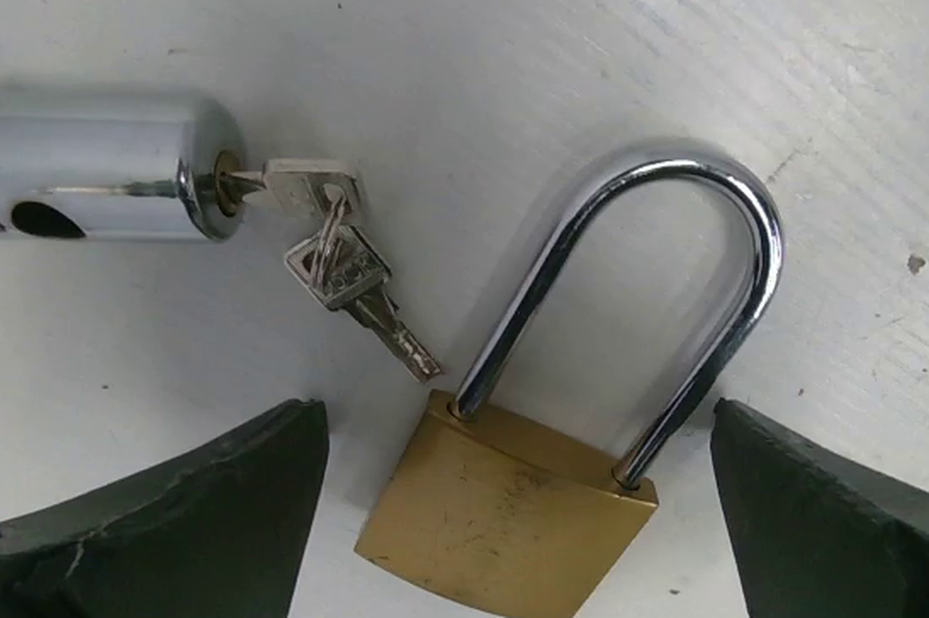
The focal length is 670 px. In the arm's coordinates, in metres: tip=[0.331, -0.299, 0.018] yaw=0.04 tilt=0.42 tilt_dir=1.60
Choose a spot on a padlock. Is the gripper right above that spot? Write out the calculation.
Padlock: at (501, 513)
Where the gripper would land: (515, 414)
Error right in the picture ~ -0.003 m
Error up in the picture ~ -0.019 m
Picture right, in the arm's axes = (cos(yaw), sin(yaw)) = (cos(0.04), sin(0.04)) = (0.999, 0.040)
Picture up, in the arm's axes = (-sin(yaw), cos(yaw)) = (-0.040, 0.999)
Move = error right * picture right + error up * picture up = -0.003 * (0.999, 0.040) + (-0.019) * (-0.040, 0.999) = (-0.002, -0.019) m
New position = tip + move = (0.331, -0.299) + (-0.002, -0.019) = (0.329, -0.318) m
Length of the move = sqrt((-0.002)**2 + (-0.019)**2) = 0.019 m
Lined up (within 0.02 m)? 0.019 < 0.02, so yes
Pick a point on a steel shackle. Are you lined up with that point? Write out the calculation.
Steel shackle: at (656, 162)
Where the gripper would land: (515, 414)
Error right in the picture ~ 0.026 m
Error up in the picture ~ 0.057 m
Picture right, in the arm's axes = (cos(yaw), sin(yaw)) = (cos(0.04), sin(0.04)) = (0.999, 0.040)
Picture up, in the arm's axes = (-sin(yaw), cos(yaw)) = (-0.040, 0.999)
Move = error right * picture right + error up * picture up = 0.026 * (0.999, 0.040) + 0.057 * (-0.040, 0.999) = (0.024, 0.058) m
New position = tip + move = (0.331, -0.299) + (0.024, 0.058) = (0.355, -0.241) m
Length of the move = sqrt(0.024**2 + 0.058**2) = 0.063 m
Lined up (within 0.02 m)? 0.063 >= 0.02, so no
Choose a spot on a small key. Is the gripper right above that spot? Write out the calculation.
Small key: at (354, 286)
Where the gripper would land: (515, 414)
Error right in the picture ~ -0.032 m
Error up in the picture ~ 0.033 m
Picture right, in the arm's axes = (cos(yaw), sin(yaw)) = (cos(0.04), sin(0.04)) = (0.999, 0.040)
Picture up, in the arm's axes = (-sin(yaw), cos(yaw)) = (-0.040, 0.999)
Move = error right * picture right + error up * picture up = -0.032 * (0.999, 0.040) + 0.033 * (-0.040, 0.999) = (-0.033, 0.032) m
New position = tip + move = (0.331, -0.299) + (-0.033, 0.032) = (0.298, -0.267) m
Length of the move = sqrt((-0.033)**2 + 0.032**2) = 0.046 m
Lined up (within 0.02 m)? 0.046 >= 0.02, so no
